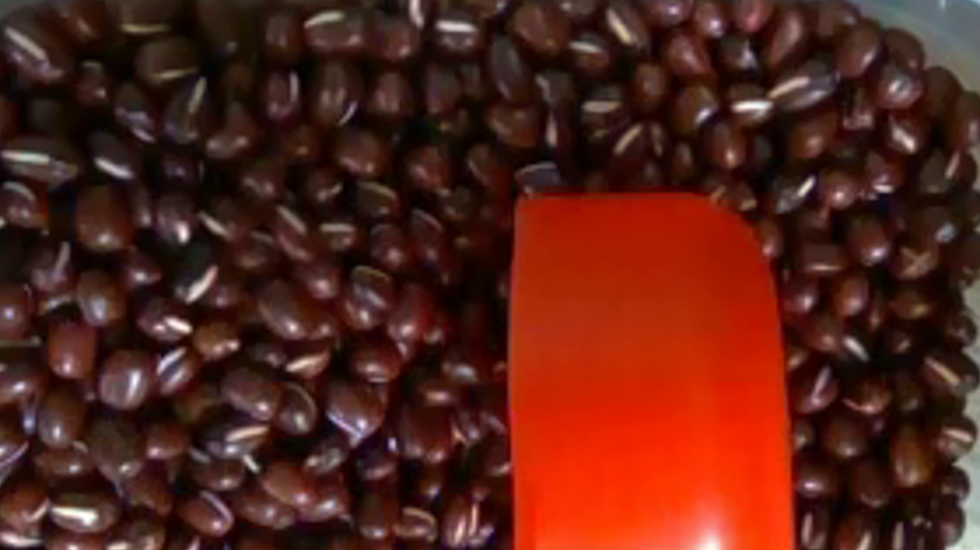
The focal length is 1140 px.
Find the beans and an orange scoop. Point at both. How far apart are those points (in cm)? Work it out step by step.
Beans: pixel (134, 411), depth ≈ 13.5 cm
Orange scoop: pixel (645, 467), depth ≈ 11.1 cm
Gap across the image ≈ 5.9 cm
Depth gap = 13.5 - 11.1 = 2.4 cm
Straight-line distance = √(gap across the image² + depth gap²) = √(5.9² + 2.4²) = 6.4 cm
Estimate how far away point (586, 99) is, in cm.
13.2
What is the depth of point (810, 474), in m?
0.15
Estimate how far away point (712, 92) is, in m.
0.13
